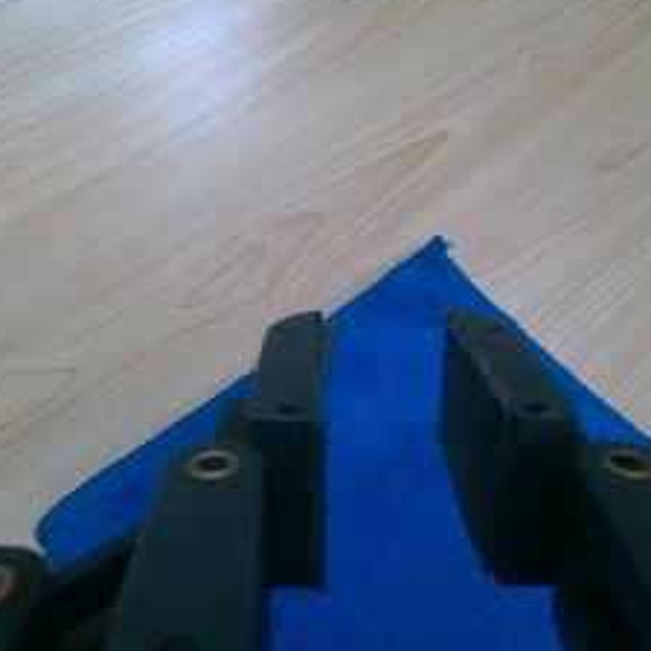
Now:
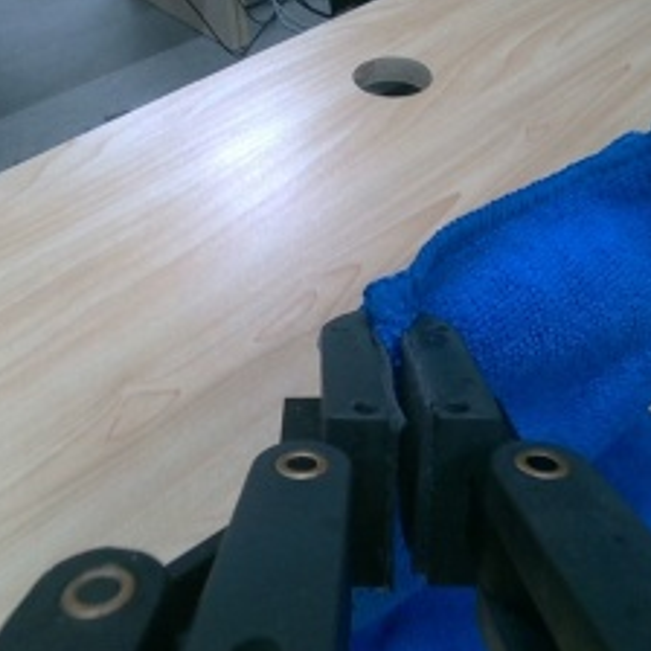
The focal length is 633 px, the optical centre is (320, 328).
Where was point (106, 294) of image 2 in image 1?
out of view
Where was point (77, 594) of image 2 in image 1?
on the gripper
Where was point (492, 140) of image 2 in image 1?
[490, 67]
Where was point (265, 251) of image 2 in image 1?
[202, 184]
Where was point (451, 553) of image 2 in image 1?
on the gripper
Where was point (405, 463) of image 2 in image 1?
on the gripper
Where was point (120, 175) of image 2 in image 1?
[14, 60]
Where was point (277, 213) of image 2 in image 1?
[220, 134]
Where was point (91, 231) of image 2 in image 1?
out of view
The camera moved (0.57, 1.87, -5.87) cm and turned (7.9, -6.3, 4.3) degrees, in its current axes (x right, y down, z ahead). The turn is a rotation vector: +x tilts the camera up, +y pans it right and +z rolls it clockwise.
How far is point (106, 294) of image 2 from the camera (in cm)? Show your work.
Same point in image 1: out of view, so can't triangulate
Depth ≈ 28.2 cm
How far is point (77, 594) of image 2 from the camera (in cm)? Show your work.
Same point in image 1: it moves with the camera, so can't triangulate
Depth ≈ 5.6 cm
